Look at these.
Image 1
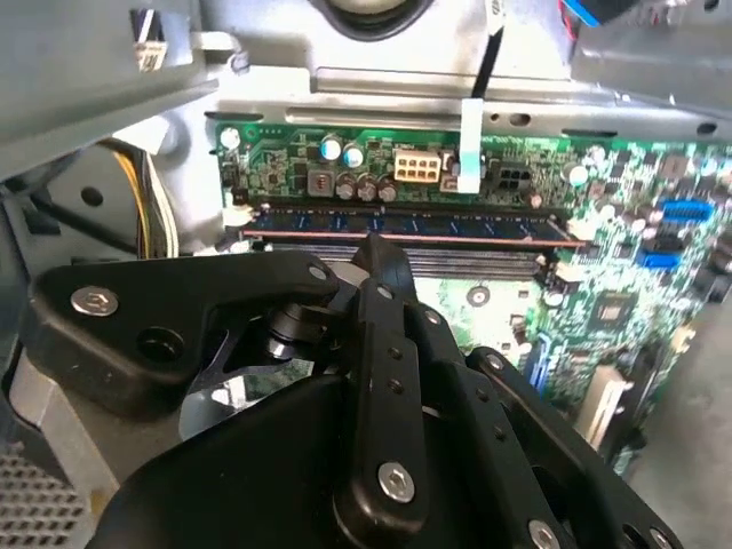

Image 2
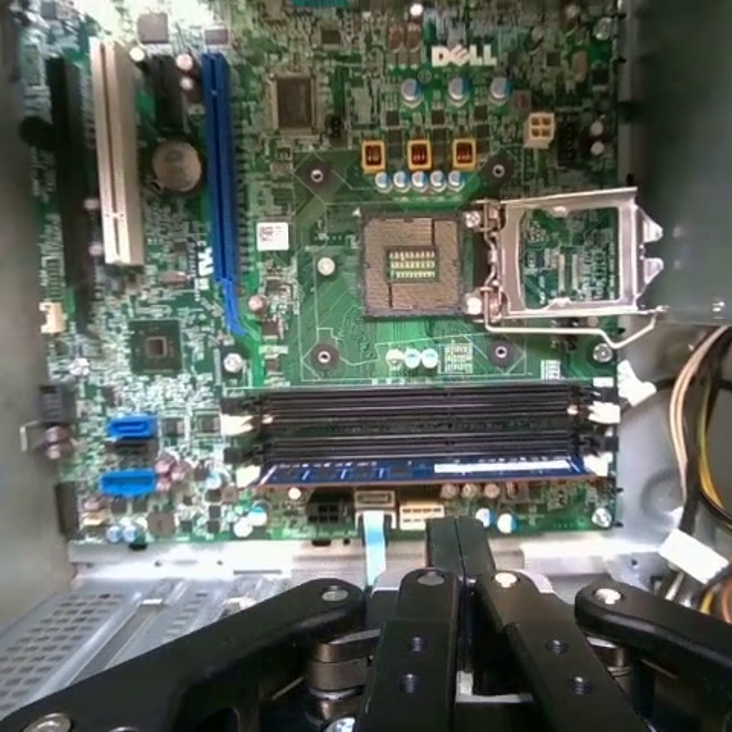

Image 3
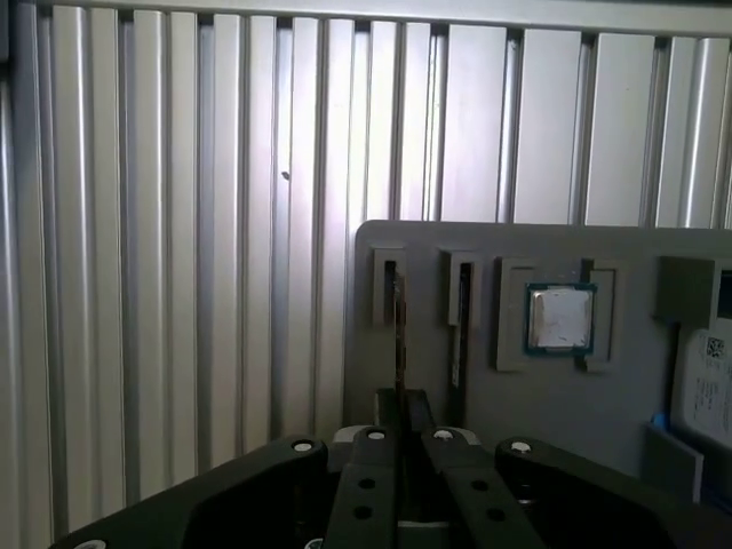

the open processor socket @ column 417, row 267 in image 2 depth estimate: 25.2 cm
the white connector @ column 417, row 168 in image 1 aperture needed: 1.3 cm
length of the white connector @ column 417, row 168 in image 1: 1.9 cm
